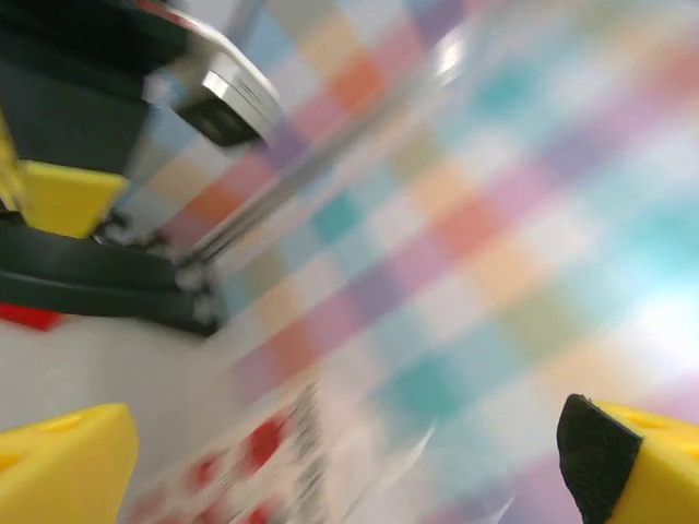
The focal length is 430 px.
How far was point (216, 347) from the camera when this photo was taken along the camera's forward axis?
744 mm

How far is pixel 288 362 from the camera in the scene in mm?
736

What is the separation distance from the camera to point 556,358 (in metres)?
0.526

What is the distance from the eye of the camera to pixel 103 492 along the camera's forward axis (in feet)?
0.268

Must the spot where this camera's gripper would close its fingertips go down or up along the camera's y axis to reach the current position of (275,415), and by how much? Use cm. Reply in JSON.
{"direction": "down", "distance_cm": 12.2}

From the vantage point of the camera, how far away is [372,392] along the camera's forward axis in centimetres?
63.8

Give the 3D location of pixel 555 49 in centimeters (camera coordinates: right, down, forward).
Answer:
(33.4, -33.9, 67.4)

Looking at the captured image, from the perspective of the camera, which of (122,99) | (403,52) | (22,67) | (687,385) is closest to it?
(22,67)

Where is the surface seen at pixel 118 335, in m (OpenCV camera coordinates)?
(-0.313, 0.100, 0.591)

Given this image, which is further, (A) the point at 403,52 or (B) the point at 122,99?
(A) the point at 403,52

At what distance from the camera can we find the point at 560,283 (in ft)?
1.814

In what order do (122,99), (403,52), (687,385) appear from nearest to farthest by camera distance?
(122,99), (687,385), (403,52)

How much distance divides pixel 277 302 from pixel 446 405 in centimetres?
35.9

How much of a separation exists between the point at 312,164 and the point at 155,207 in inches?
11.89

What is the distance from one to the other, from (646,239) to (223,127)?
522 mm

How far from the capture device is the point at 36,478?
0.212 ft

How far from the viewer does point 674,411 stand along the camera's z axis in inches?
17.80

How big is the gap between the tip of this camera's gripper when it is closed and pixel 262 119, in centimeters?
17.8

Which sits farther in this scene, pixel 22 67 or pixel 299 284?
pixel 299 284

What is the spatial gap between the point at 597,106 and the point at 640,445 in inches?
26.43

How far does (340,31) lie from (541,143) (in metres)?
0.349

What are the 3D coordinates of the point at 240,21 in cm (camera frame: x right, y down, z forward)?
(-14.4, -33.6, 59.1)

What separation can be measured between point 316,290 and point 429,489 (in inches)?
14.09

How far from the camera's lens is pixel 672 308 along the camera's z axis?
0.482 m

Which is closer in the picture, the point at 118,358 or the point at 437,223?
the point at 118,358

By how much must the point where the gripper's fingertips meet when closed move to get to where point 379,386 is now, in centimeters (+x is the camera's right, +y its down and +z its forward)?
(5.1, 14.8, 54.3)

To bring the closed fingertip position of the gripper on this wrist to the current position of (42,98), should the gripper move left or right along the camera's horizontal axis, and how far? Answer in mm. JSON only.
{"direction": "left", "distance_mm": 108}
